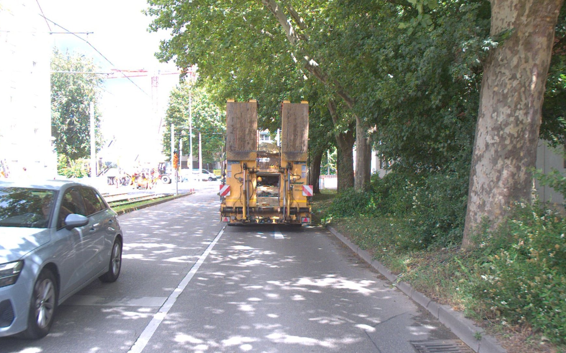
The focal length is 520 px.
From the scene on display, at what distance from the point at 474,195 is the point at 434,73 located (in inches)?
87.0

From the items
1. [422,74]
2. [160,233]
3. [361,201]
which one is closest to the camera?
[422,74]

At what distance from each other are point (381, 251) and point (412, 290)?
2768 millimetres

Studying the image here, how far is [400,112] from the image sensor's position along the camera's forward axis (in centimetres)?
916

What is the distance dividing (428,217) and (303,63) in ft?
27.2

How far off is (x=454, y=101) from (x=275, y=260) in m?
4.09

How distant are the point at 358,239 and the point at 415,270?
4.33 meters

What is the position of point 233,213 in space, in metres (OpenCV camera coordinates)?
(-1.33, 0.95, 14.06)

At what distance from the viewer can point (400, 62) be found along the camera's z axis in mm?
7846

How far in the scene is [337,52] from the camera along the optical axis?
986 centimetres

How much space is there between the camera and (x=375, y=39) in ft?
27.2

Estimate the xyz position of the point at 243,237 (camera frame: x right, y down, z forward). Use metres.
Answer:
(-1.00, 1.49, 13.36)

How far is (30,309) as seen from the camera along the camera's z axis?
4665 millimetres

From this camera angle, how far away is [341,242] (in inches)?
485

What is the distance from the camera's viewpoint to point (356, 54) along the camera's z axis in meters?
9.01

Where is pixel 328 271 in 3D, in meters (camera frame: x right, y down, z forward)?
(0.74, 1.48, 8.48)

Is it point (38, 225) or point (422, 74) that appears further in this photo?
point (422, 74)

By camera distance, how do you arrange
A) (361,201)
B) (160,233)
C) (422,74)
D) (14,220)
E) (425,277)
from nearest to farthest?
(14,220) → (425,277) → (422,74) → (160,233) → (361,201)

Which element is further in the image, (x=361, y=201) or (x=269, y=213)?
(x=361, y=201)

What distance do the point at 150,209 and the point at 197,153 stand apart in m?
55.6

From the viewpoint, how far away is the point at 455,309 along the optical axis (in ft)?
17.7

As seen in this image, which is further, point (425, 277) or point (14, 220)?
point (425, 277)

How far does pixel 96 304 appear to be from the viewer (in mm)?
6048
